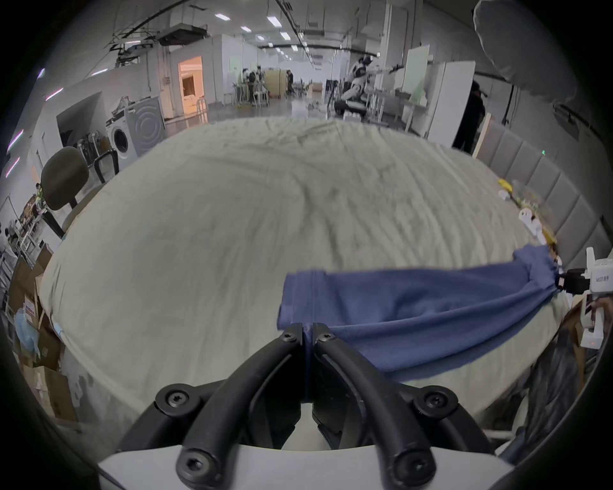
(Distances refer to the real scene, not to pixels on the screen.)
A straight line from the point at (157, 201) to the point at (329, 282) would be 14.9 in long.
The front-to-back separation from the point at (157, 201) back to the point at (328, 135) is 11.0 in.
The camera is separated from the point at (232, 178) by 13.3 in.
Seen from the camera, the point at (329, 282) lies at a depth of 7.6 in.
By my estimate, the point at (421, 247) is 9.5 in from the camera.
